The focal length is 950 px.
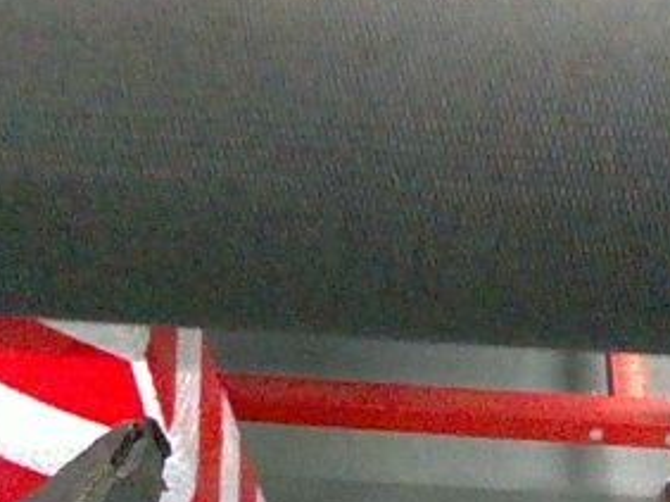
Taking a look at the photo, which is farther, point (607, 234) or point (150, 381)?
point (150, 381)

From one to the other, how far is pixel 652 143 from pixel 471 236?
0.138ft

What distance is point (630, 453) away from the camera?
1.180 m

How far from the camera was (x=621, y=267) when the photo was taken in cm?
19.6

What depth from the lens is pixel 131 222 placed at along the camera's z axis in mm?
212

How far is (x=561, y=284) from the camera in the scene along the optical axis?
0.201m

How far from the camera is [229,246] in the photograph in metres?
0.211

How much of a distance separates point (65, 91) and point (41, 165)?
0.017 metres

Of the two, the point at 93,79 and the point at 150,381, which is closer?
the point at 93,79

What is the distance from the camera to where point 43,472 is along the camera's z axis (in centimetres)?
70.8

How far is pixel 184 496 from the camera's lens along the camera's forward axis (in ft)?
2.394

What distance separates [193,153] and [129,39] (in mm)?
36

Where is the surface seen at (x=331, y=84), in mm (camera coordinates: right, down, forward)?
(-1, -35, 202)

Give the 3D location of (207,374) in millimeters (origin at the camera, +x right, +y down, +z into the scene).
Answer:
(-104, 103, 809)

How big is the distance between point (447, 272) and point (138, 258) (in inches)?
2.72

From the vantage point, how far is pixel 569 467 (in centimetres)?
117.2

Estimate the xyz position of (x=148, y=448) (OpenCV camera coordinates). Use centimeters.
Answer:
(-2.0, 2.2, 10.7)

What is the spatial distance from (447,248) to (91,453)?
0.116 meters

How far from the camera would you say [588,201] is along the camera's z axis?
0.629ft

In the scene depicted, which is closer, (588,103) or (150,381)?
(588,103)

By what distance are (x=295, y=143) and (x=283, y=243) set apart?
0.023 m
